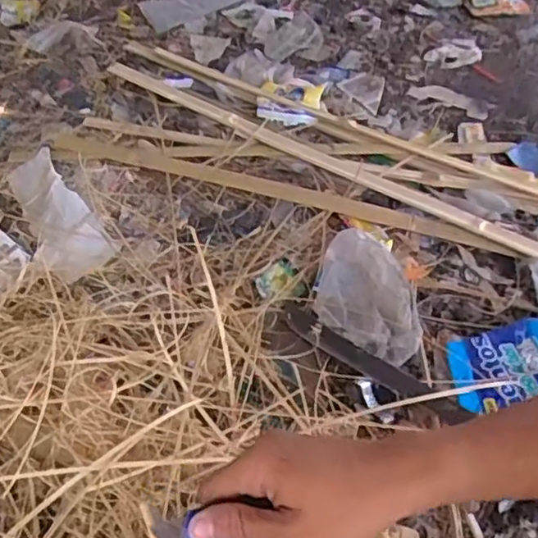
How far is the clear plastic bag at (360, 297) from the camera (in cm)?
87.8
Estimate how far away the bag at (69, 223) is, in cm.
98.7
